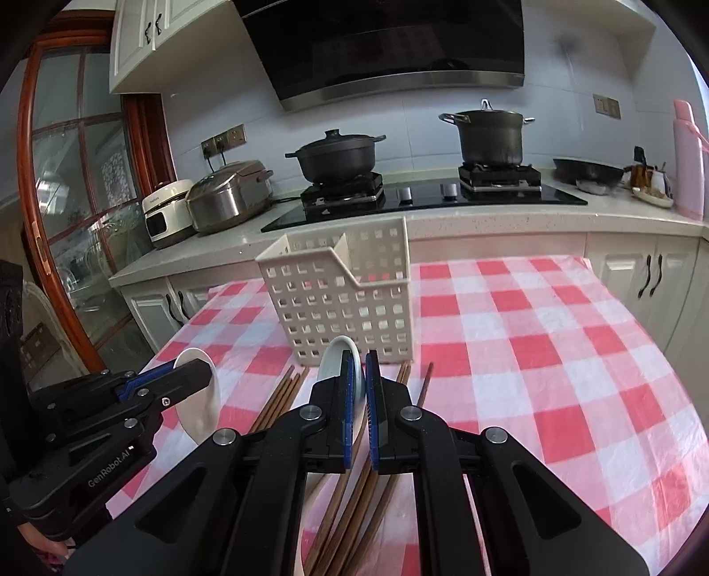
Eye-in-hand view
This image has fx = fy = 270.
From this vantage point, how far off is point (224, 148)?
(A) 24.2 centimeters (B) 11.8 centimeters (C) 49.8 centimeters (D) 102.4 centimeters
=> (D)
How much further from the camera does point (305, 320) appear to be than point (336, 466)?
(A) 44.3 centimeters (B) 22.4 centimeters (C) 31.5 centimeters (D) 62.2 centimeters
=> (B)
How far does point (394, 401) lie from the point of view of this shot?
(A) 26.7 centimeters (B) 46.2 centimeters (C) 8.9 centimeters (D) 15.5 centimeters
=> (C)
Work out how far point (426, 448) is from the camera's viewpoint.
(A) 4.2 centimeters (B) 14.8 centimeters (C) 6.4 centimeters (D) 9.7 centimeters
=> (C)
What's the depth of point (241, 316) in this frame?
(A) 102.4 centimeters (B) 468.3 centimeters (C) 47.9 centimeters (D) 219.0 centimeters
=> (C)
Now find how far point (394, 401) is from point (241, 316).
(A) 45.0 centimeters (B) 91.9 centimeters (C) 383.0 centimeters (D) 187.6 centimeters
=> (A)
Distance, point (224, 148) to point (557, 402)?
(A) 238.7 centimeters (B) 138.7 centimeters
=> (B)
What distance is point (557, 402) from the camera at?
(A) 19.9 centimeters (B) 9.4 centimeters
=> (A)
